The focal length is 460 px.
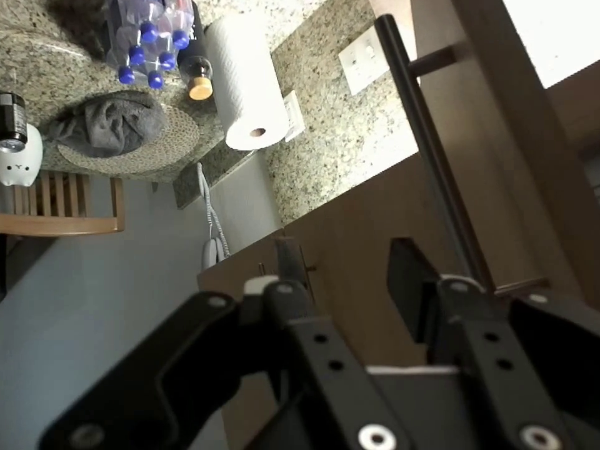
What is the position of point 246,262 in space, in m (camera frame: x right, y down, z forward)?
(-0.098, 0.068, 0.829)

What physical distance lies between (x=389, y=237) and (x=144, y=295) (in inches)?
52.06

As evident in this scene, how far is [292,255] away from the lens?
0.510 feet

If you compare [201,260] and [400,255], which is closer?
[400,255]

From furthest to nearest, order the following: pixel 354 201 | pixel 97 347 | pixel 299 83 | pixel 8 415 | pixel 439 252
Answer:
pixel 8 415
pixel 97 347
pixel 299 83
pixel 354 201
pixel 439 252

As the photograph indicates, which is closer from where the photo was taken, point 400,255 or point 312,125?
point 400,255

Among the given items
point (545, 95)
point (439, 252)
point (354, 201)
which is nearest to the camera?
point (545, 95)

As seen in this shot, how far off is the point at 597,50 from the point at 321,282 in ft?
1.909

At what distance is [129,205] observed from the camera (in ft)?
5.914

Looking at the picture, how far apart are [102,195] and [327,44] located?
1063mm

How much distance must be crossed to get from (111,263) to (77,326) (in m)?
0.475

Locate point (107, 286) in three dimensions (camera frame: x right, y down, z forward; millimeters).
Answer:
(-835, 267, 1929)

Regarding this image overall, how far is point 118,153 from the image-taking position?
1159 millimetres

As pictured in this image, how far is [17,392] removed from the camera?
2677 mm

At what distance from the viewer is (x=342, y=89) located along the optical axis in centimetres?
107.6

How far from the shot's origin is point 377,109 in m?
1.013

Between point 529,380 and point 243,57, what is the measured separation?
1034 mm

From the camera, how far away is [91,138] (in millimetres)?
1053

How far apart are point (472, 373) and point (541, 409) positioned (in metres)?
0.017

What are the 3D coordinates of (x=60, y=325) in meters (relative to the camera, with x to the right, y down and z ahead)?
(-1.226, 0.517, 2.264)

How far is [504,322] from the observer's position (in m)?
0.108

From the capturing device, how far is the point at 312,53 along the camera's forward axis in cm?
114.0

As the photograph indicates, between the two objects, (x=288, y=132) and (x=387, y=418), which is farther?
(x=288, y=132)
